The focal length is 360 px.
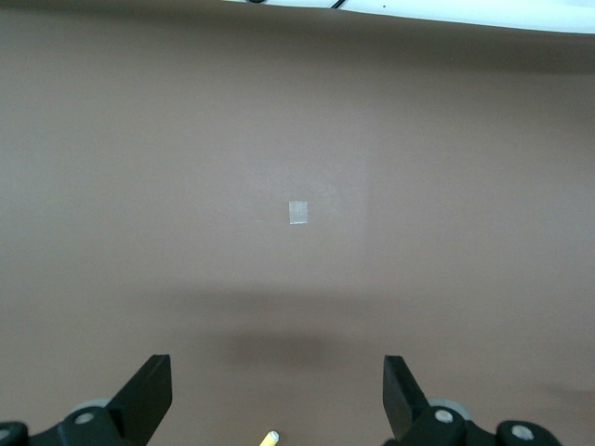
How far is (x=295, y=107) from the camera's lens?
48.7cm

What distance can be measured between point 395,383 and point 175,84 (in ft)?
1.571

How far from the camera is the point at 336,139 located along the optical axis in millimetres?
488

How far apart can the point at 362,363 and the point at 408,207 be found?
22.0 cm

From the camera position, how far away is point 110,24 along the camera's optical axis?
482mm

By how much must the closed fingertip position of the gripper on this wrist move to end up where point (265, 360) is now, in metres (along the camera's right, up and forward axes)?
(-0.036, -0.117, 0.316)

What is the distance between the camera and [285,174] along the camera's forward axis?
0.485m

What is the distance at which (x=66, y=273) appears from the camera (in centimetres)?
47.4

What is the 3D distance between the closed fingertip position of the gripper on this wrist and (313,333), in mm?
329

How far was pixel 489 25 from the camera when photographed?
498 millimetres

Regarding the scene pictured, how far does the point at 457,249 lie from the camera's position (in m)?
0.490

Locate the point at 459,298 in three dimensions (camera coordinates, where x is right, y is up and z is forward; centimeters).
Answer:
(21.7, -9.8, 48.9)

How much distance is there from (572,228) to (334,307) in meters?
0.348

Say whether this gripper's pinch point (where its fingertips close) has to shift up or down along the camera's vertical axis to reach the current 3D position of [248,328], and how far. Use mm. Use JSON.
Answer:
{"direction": "down", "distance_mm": 73}

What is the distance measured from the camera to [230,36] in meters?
0.487

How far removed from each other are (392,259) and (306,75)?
0.906 ft

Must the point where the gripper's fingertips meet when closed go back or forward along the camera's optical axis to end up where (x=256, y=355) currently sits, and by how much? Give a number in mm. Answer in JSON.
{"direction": "forward", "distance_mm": 315}

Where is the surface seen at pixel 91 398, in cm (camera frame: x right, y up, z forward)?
(-27.6, -22.7, 47.2)

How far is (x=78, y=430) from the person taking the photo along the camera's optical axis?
0.321 feet

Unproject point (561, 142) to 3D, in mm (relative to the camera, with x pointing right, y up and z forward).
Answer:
(364, 118, 497)

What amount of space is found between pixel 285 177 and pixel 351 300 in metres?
0.187

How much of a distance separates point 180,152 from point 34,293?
26.8cm
